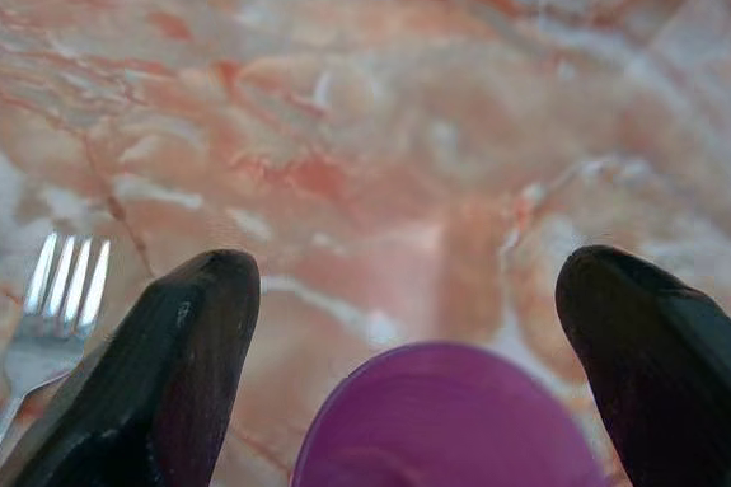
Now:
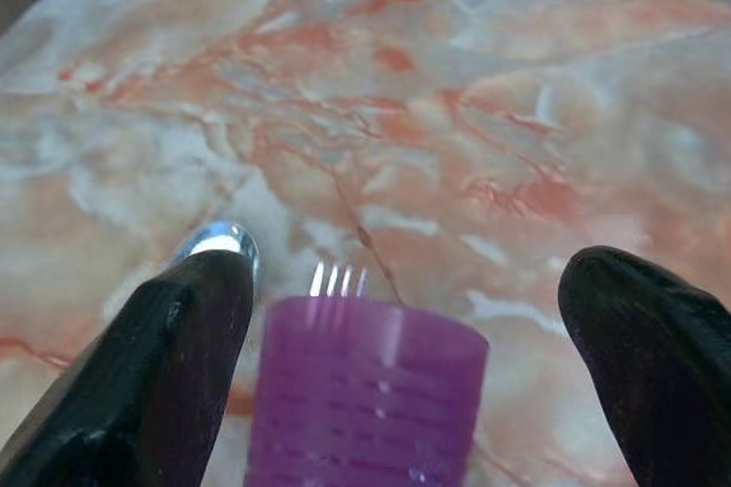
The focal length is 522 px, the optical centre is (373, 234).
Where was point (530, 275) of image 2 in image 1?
[294, 250]
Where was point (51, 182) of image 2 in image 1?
out of view
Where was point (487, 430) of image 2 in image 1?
[238, 403]
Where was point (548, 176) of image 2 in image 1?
[320, 156]
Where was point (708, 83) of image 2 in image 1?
[466, 87]
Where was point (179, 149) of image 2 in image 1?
out of view
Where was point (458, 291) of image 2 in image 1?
hidden
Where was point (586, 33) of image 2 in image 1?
[367, 29]
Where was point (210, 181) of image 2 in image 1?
out of view
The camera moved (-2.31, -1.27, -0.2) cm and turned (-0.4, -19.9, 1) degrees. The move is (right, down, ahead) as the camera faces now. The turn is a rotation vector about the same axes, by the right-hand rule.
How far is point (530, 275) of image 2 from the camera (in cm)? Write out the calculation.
Match in image 1: (294, 250)
Lens distortion: small
With the camera's turn undone = (294, 250) rotated by (0.4, 19.9, -1) degrees = (478, 246)
Disparity in x = 478 - 530 = -52 px
Pixels from centre = 478 - 373 = 105 px
Depth = (focal length * move right - pixels from centre * move ahead) / disparity = (522 * (-2.31) - 105 * (-0.2)) / (-52) = (-1205.82 - (-21)) / (-52) = -1184.82 / (-52) = 22.8 cm
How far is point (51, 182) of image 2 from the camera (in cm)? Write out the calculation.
Match in image 1: out of view, so can't triangulate
Depth ≈ 26.2 cm
